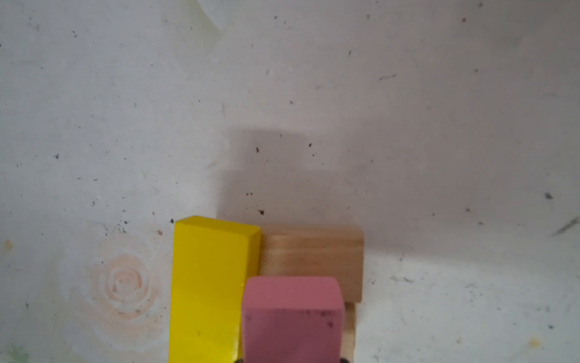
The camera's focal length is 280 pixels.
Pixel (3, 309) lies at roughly 17.9 cm from the camera.
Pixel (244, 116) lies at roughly 13.9 cm from the camera.
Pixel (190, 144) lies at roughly 14.6 cm from the camera.
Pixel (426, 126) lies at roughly 12.3 cm from the camera.
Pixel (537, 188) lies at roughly 11.5 cm from the camera.
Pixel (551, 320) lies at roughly 11.4 cm from the camera.
